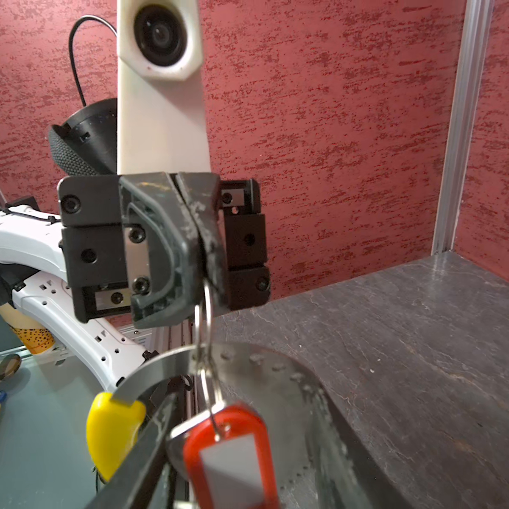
Sliding the yellow segment at pixel (112,432) away from the red tag at pixel (227,462)? Push it left or right, as the camera sees it?
=> left
If the gripper were directly over the red tag at pixel (227,462) but should be over the yellow segment at pixel (112,432), which way should it shift to correct the error, right or left?
=> left
